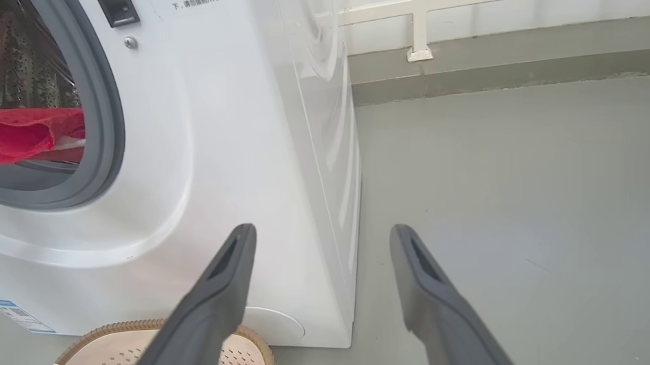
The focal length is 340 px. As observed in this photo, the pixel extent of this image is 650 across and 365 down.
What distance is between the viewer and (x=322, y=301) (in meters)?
0.367

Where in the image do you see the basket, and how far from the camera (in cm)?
[91, 362], 40.0 cm

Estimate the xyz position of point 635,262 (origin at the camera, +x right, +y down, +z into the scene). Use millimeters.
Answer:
(447, 116, 486)

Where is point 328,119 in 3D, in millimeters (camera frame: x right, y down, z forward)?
(4, -70, 376)

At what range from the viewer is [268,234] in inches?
12.10

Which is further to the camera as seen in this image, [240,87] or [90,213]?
[90,213]

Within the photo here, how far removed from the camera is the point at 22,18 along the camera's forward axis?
507mm

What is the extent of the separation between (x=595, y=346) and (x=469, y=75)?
2.350 ft

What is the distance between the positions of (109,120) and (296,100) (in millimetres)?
156

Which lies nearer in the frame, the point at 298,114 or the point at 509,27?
the point at 298,114

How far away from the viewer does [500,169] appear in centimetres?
69.8

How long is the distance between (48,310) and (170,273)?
0.936 feet

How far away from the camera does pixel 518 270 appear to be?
51.3cm

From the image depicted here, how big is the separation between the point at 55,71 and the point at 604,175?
1.004m

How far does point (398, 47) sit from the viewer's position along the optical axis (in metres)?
1.056

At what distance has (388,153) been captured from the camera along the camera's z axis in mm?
809

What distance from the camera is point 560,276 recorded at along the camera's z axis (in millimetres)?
492

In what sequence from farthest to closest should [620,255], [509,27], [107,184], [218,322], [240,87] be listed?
[509,27] > [620,255] > [107,184] > [240,87] > [218,322]
